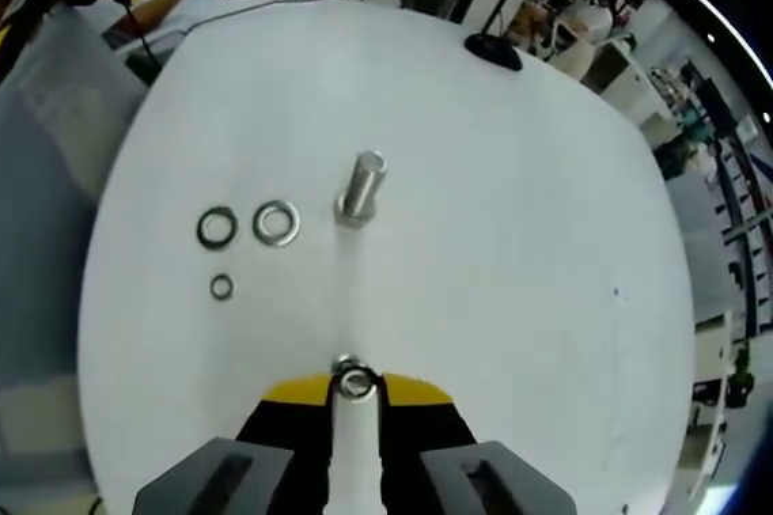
toward the washers, the camera-relative depth direction for the small bolt near <353, 382>: farther
The vertical direction in the picture that takes the small bolt near <353, 382> to the large bolt near <363, 185> is up.
